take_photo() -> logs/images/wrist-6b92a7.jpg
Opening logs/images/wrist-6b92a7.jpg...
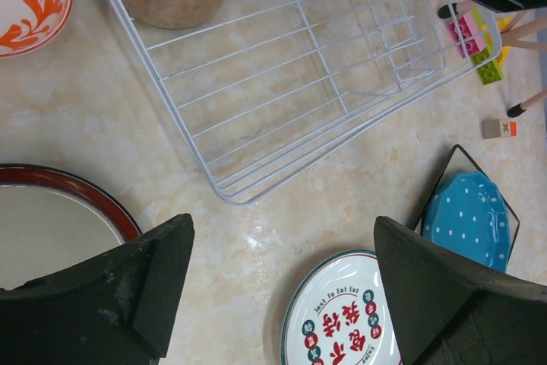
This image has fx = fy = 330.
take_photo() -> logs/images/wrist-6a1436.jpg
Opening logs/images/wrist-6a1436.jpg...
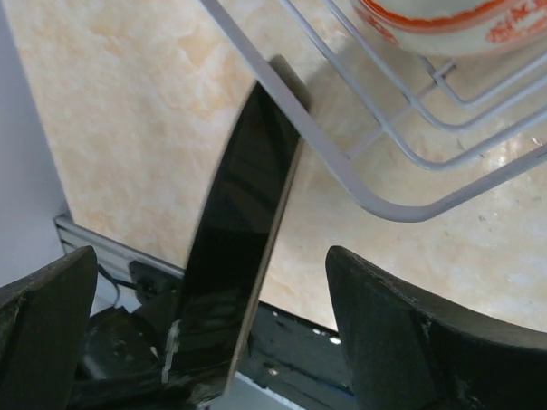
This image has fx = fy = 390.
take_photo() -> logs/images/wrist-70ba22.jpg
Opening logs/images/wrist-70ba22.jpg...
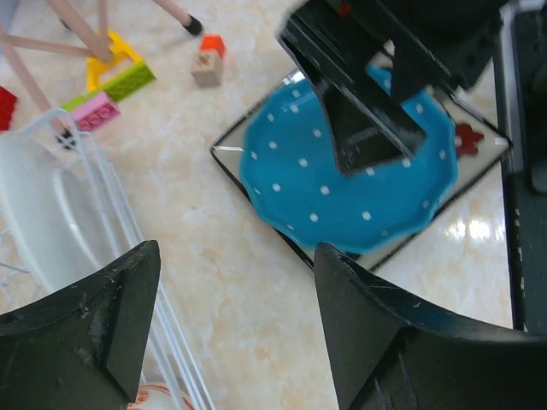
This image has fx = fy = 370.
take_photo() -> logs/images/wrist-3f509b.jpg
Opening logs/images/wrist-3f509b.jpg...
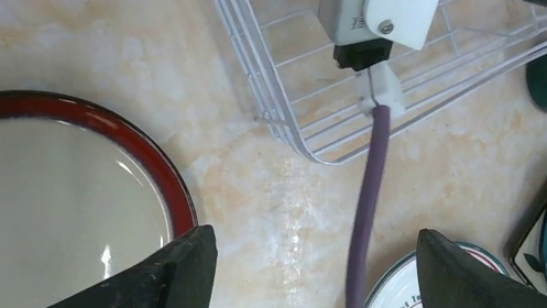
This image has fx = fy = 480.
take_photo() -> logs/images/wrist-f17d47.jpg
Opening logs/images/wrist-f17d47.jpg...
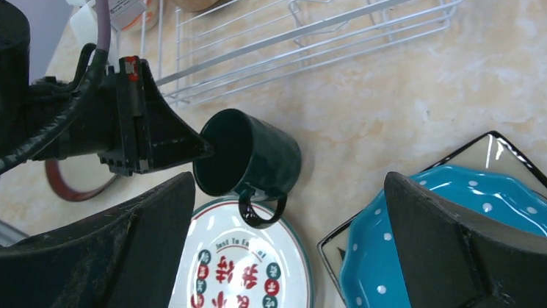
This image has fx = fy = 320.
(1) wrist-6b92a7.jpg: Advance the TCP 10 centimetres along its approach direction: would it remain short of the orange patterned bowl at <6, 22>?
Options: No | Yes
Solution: Yes
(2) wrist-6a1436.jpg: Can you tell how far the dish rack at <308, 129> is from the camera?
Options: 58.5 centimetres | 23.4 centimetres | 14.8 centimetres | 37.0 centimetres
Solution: 14.8 centimetres
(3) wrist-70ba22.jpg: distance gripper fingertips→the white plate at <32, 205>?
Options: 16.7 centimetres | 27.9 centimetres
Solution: 16.7 centimetres
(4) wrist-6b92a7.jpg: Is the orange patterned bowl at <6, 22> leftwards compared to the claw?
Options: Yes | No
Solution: Yes
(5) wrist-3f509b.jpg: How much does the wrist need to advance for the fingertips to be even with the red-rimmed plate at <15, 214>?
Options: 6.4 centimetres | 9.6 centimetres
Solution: 9.6 centimetres
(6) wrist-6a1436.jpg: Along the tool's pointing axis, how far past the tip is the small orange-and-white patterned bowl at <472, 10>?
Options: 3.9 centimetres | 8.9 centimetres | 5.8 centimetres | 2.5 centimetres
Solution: 5.8 centimetres
